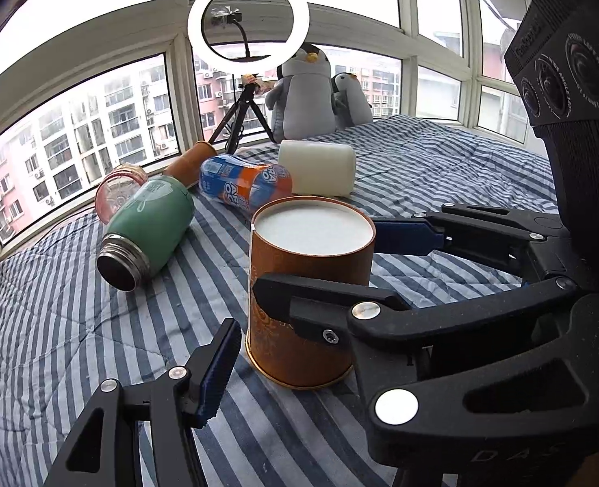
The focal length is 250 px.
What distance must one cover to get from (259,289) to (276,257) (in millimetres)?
13

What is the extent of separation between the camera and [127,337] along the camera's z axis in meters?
0.159

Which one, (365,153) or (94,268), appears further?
(365,153)

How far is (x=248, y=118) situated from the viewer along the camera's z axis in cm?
58.0

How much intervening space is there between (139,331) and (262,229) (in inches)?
5.88

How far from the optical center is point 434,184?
0.369m

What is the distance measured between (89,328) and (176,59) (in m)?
0.574

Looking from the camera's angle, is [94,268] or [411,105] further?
[411,105]

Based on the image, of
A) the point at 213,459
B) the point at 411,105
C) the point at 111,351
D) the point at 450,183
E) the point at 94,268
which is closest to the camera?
the point at 213,459

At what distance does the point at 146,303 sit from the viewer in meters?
0.188

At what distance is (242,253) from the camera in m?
0.241

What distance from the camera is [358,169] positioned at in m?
0.413

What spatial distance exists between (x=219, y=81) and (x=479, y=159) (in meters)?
0.679

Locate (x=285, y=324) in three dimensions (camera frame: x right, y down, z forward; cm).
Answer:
(-0.6, 3.5, 10.4)

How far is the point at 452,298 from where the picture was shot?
0.578ft

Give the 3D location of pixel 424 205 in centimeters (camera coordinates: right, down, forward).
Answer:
(16.6, -5.2, 30.3)

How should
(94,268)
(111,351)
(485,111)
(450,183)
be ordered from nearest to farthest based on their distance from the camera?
1. (111,351)
2. (94,268)
3. (450,183)
4. (485,111)

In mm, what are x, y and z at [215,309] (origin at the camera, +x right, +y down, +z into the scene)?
(-66, 51, 184)

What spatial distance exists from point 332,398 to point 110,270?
208mm

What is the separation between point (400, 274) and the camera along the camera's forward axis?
0.204 m

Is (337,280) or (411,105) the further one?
(411,105)

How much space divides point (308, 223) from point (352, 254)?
29mm

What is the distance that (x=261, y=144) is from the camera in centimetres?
63.6
